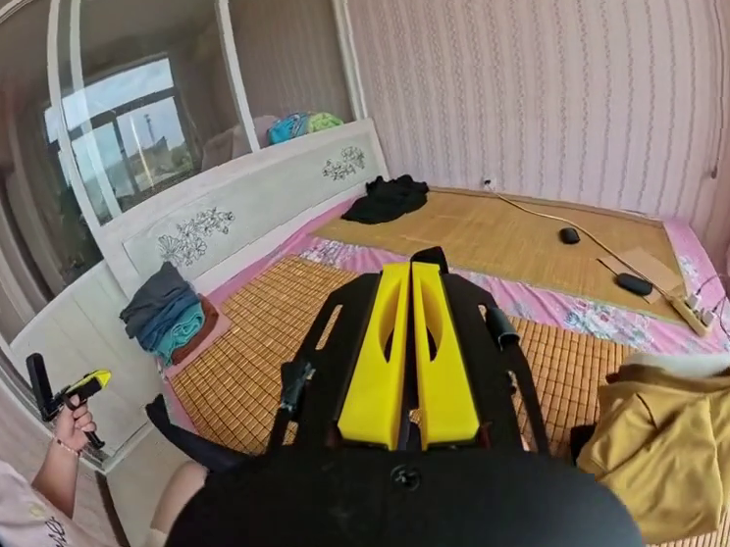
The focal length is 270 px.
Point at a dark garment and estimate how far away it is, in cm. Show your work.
Location: (391, 200)
Edge pixels: (354, 201), (426, 198)
Size in pixels = √((426 − 354)² + (201 − 198)²) = 72 px
True size ≈ 45.1 cm
Distance from the camera = focal length × true size ÷ size in pixels = 270 × 45.1 ÷ 72 = 169.1 cm
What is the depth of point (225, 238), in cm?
118.8
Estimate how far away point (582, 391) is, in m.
0.59
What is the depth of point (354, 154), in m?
1.83
